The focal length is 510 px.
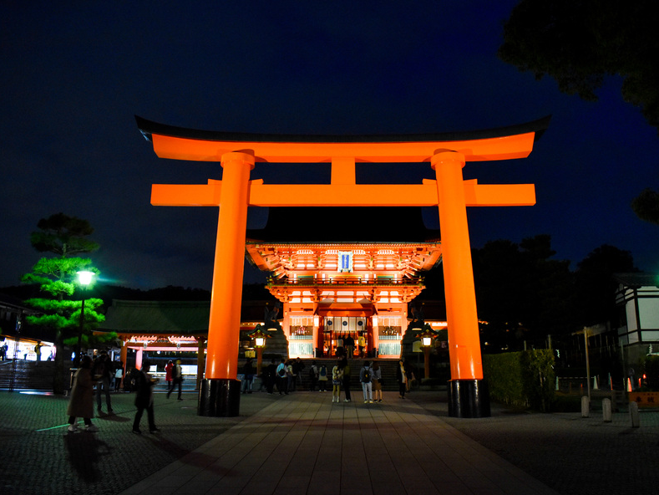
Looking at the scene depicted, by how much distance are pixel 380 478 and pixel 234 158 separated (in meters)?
9.93

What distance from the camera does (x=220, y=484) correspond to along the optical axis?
564 cm

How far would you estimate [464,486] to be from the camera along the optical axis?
561 cm

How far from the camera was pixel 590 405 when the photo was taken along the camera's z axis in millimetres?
15952

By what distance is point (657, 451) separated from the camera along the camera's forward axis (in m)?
7.91

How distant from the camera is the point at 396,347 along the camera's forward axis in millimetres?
31378

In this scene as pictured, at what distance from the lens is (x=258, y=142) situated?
13.7 metres

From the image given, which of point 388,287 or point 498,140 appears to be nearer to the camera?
point 498,140

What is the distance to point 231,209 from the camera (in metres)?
13.5

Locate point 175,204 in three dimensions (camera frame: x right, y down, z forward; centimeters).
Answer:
(-415, -116, 1389)

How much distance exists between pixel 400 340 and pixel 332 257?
6.61 m

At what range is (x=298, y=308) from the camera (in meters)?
32.1

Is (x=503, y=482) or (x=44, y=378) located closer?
(x=503, y=482)

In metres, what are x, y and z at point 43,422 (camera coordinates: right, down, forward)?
(-6.31, 3.86, 11.36)

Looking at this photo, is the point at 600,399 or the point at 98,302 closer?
the point at 600,399

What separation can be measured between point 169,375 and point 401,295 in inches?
570

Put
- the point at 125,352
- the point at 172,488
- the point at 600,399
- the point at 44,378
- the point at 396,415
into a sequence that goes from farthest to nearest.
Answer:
the point at 125,352
the point at 44,378
the point at 600,399
the point at 396,415
the point at 172,488

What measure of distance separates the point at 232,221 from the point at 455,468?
8.75 m

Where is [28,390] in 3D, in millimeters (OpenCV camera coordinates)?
(-14565, 6898, 24925)

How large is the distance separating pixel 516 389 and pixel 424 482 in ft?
35.5

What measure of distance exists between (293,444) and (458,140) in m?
8.89

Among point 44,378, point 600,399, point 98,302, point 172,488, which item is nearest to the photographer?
point 172,488

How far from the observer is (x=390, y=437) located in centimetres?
933
